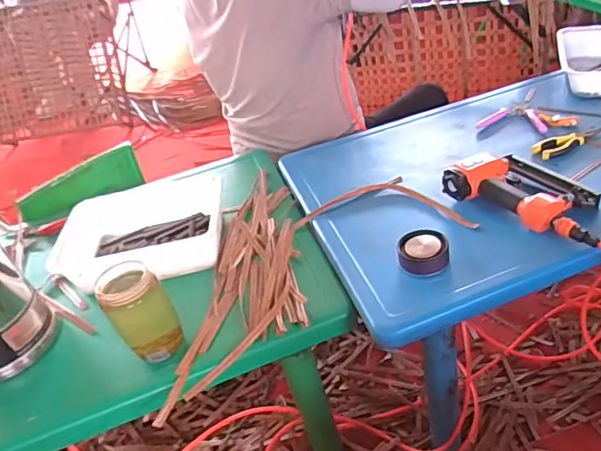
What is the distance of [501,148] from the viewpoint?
3.328ft

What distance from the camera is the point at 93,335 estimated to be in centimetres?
86.0

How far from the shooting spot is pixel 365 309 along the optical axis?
0.738 meters

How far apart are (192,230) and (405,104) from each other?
0.716m

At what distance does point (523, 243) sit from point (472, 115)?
475 millimetres

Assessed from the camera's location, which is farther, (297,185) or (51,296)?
(297,185)

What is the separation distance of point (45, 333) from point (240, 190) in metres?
0.450

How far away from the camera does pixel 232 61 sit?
1270mm

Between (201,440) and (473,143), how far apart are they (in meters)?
0.868

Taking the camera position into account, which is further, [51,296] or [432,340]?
[51,296]

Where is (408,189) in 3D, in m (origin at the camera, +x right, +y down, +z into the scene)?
(0.198, -0.065, 0.934)

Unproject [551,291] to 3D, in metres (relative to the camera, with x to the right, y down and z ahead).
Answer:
(0.705, 0.183, 1.383)

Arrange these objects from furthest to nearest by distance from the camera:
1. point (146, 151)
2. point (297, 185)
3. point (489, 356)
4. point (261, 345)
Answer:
point (146, 151)
point (489, 356)
point (297, 185)
point (261, 345)

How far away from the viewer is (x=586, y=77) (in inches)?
44.49

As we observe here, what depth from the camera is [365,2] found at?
44.17 inches

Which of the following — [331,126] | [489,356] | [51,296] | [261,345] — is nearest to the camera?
[261,345]

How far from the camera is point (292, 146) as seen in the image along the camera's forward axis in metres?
1.375

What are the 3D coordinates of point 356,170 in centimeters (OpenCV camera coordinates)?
(11.9, -11.0, 106.7)

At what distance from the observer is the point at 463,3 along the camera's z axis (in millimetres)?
1509

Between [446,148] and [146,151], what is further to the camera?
[146,151]

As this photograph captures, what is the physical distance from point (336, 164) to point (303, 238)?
254 mm

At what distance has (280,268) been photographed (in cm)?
84.8

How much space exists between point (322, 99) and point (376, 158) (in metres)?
0.292
